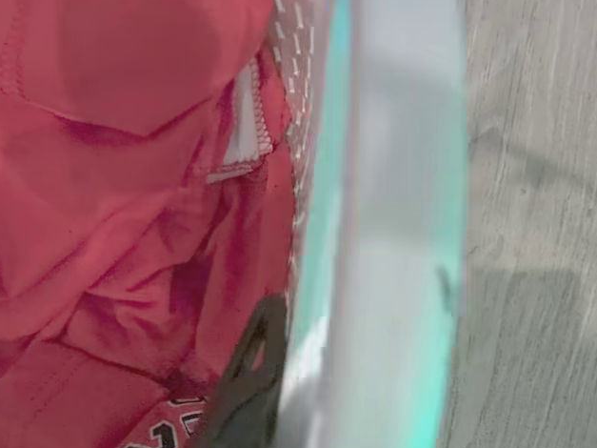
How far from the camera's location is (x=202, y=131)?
0.16 meters

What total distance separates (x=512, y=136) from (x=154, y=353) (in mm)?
186

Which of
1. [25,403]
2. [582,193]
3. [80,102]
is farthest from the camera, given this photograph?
[582,193]

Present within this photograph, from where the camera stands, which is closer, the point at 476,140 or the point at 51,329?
the point at 51,329

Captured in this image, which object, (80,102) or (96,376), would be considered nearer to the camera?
(80,102)

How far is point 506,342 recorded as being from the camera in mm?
224

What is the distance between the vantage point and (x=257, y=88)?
0.17 meters

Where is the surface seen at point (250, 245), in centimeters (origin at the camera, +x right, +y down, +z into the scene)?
(-1.9, 0.9, 18.9)

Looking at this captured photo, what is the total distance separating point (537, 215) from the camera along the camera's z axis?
22.1 cm

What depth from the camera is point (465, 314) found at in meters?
0.23

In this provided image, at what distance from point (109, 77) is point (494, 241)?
178mm

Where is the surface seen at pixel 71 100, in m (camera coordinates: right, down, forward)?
(-0.069, -0.037, 0.142)

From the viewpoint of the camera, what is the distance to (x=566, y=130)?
0.720 ft

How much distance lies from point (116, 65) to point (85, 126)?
27 millimetres

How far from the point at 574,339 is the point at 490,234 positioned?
0.210 feet

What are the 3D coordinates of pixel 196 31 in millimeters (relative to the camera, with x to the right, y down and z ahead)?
(-31, -59, 144)

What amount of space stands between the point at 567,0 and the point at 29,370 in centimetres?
28.2

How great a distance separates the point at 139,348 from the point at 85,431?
3.5 centimetres

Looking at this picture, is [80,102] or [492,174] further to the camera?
[492,174]

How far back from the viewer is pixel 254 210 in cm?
18.9

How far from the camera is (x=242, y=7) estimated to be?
150 mm

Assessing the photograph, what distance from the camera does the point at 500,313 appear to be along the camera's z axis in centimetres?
22.4

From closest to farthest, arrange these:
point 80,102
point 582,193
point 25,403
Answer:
1. point 80,102
2. point 25,403
3. point 582,193
